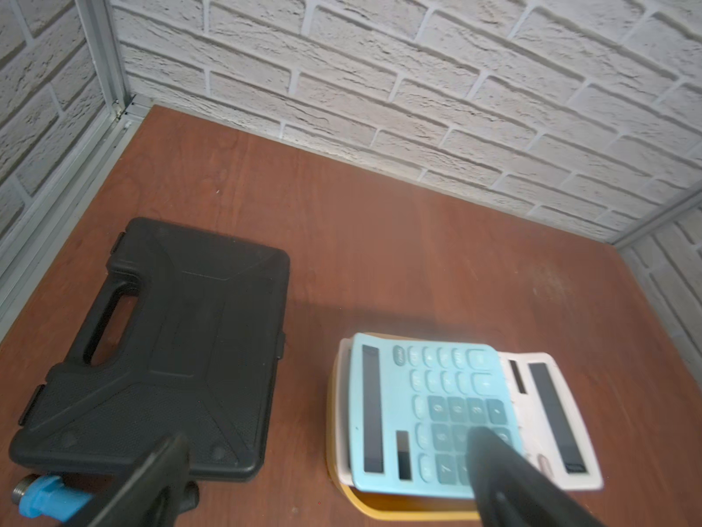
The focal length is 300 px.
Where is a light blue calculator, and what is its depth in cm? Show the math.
Pixel: (425, 390)
Endpoints: (348, 411), (517, 424)
Apparent size = √((517 − 348)² + (424 − 411)²) = 169 px
Actual size ≈ 15.6 cm
Distance from the camera = focal length × actual size ÷ apparent size = 300 × 15.6 ÷ 169 = 27.7 cm
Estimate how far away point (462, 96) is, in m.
0.539
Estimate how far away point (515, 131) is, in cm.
58.0
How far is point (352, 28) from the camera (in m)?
0.461
